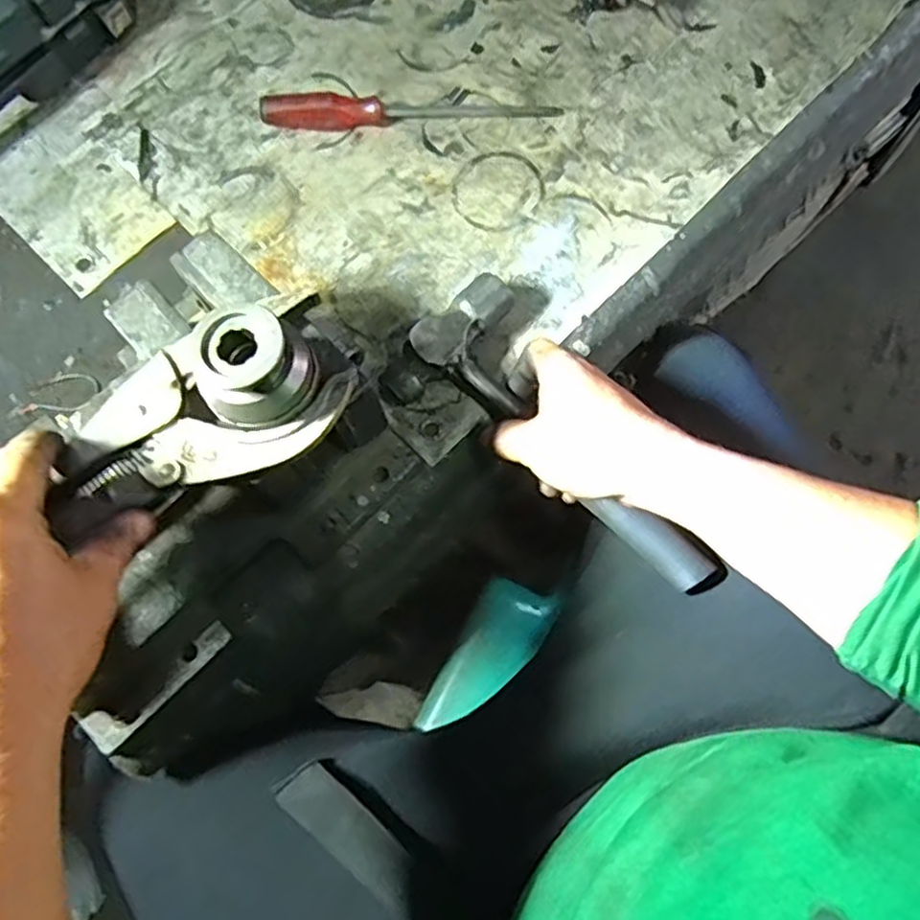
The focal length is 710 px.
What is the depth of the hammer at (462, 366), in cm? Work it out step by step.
Opposite edges: (449, 307), (723, 581)
Physical size parallel to the image plane ≈ 25.4 cm
Apparent size = √((723 − 449)² + (581 − 307)²) = 387 px
Distance = focal length × physical size ÷ apparent size = 710 × 25.4 ÷ 387 = 46.6 cm
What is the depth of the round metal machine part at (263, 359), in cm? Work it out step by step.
Opposite edges: (192, 370), (319, 369)
Physical size parallel to the image plane ≈ 6.3 cm
Apparent size = √((319 − 192)² + (370 − 369)²) = 127 px
Distance = focal length × physical size ÷ apparent size = 710 × 6.3 ÷ 127 = 35.2 cm
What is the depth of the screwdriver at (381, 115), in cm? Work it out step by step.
Opposite edges: (258, 111), (562, 111)
Physical size parallel to the image plane ≈ 23.2 cm
Apparent size = 562 − 258 = 304 px
Distance = focal length × physical size ÷ apparent size = 710 × 23.2 ÷ 304 = 54.2 cm
